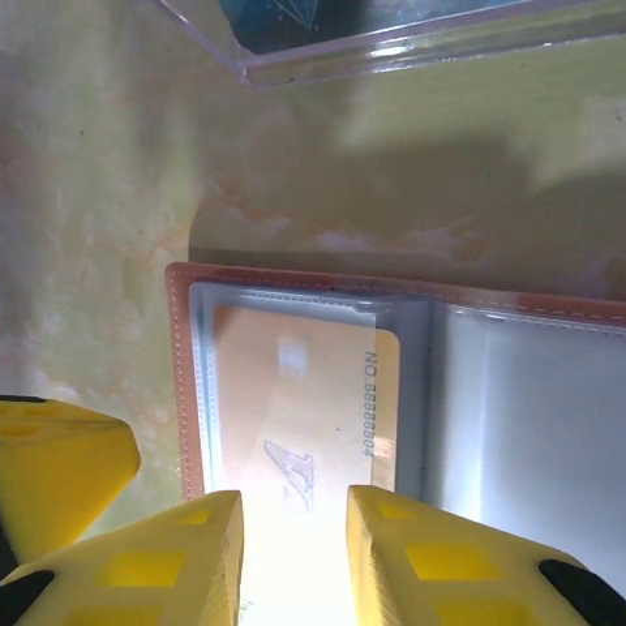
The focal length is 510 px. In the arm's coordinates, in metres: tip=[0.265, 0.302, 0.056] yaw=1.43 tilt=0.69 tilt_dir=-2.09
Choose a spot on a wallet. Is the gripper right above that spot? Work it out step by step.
Wallet: pixel (535, 416)
Going straight down, the gripper lands at: (373, 451)
Offset right in the image ≈ 0.033 m
Offset up in the image ≈ 0.015 m
Image right, in the arm's axes = (cos(yaw), sin(yaw)) = (cos(1.43), sin(1.43)) = (0.140, 0.990)
Image up, in the arm's axes = (-sin(yaw), cos(yaw)) = (-0.990, 0.140)
Move = offset right · image right + offset up · image up = 0.033 · (0.140, 0.990) + 0.015 · (-0.990, 0.140) = (-0.010, 0.035) m
Goal = tip + move = (0.265, 0.302) + (-0.010, 0.035) = (0.255, 0.337) m
Distance to move = √((-0.010)² + 0.035²) = 0.036 m
Lined up (within 0.02 m)? 0.036 ≥ 0.02, so no
